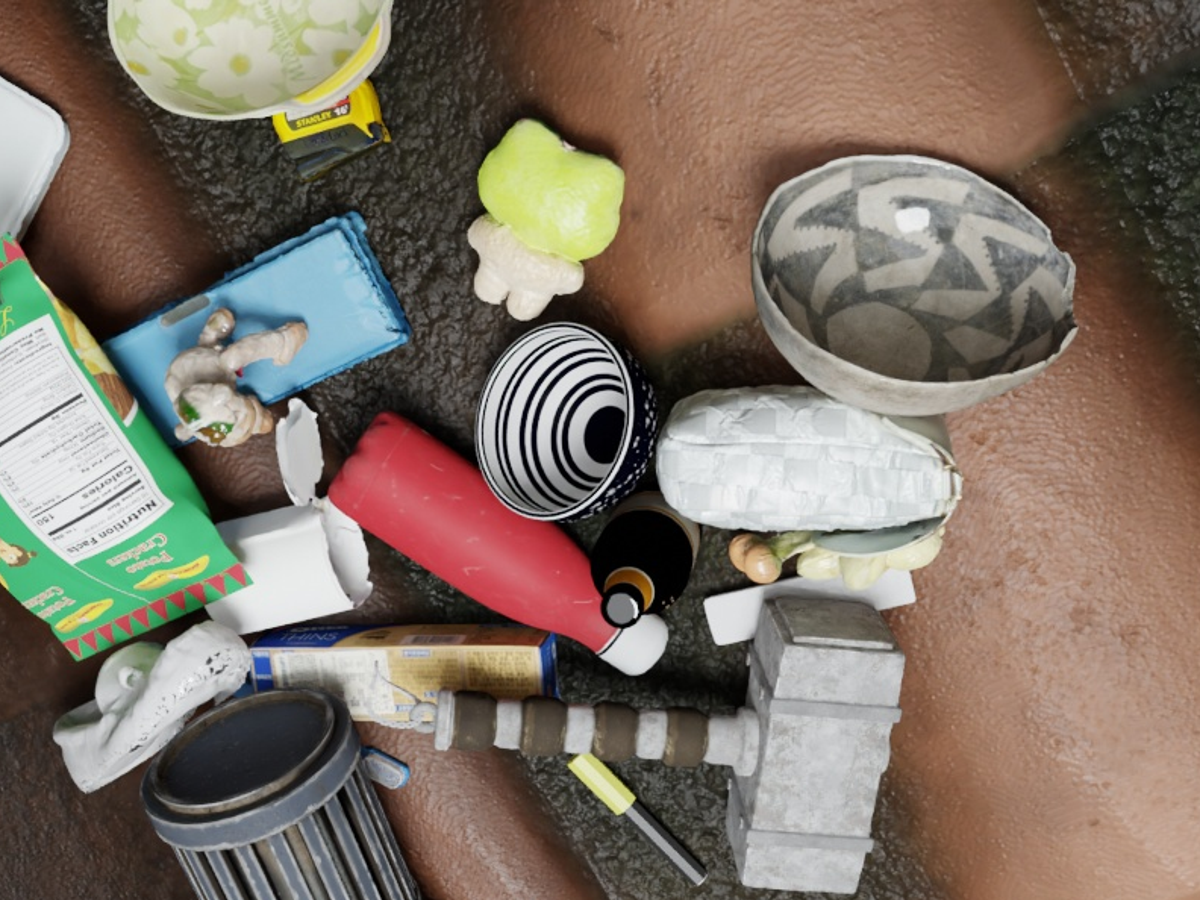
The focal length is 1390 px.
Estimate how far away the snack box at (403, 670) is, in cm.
94.6
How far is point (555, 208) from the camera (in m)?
0.828
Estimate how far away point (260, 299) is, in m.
0.885
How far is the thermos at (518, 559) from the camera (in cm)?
89.8
